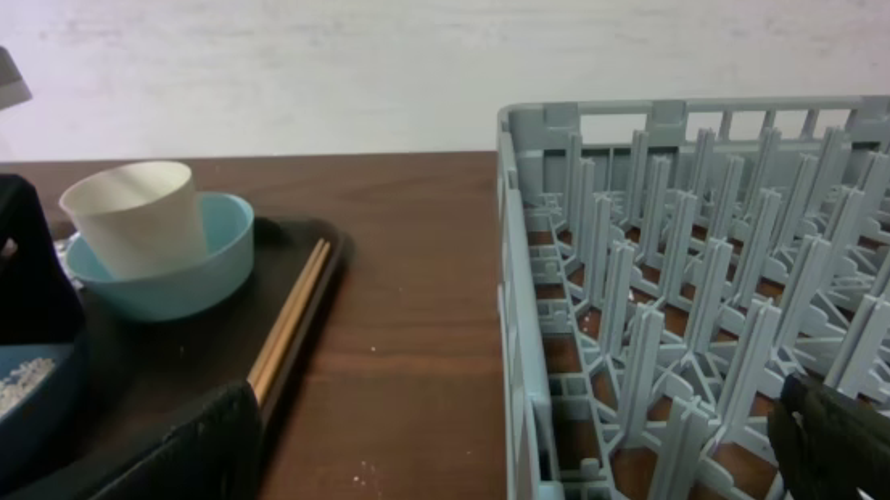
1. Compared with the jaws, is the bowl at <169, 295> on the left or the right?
The bowl at <169, 295>? left.
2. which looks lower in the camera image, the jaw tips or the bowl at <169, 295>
The jaw tips are lower in the camera image.
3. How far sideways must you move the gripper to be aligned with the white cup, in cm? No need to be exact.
24 cm left, approximately.
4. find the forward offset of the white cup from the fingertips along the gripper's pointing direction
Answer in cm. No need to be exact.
22 cm along the approach axis.
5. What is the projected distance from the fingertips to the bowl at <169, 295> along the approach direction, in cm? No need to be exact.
I'd say 22 cm.
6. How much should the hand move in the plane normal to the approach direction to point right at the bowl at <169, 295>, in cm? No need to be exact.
Shift 23 cm left and 11 cm down.
